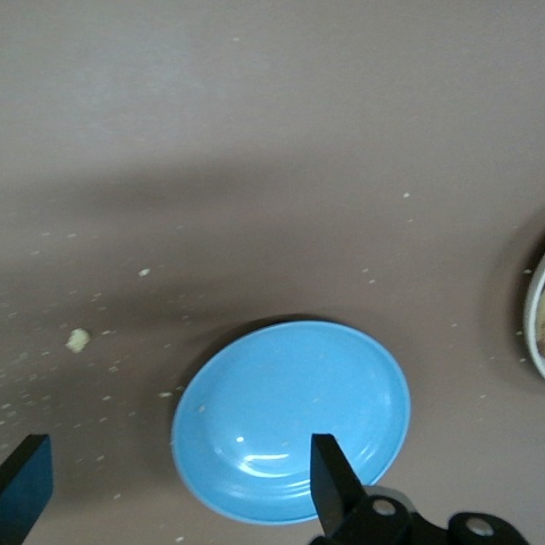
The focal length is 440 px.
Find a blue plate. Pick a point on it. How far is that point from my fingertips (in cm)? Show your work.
Where the fingertips would meet: at (182, 443), depth ≈ 16.4 cm
Blue plate: at (291, 380), depth ≈ 36.6 cm
Forward = object depth − fingertip depth = 36.6 − 16.4 = 20.2 cm
Right of the fingertips ≈ 7.8 cm
Down from the fingertips ≈ 2.4 cm
Total distance = √(forward² + right² + down²) = √(20.2² + 7.8² + 2.4²) = 21.8 cm
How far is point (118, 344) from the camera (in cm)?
34.6
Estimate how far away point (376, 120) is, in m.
0.314
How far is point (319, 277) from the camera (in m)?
0.347
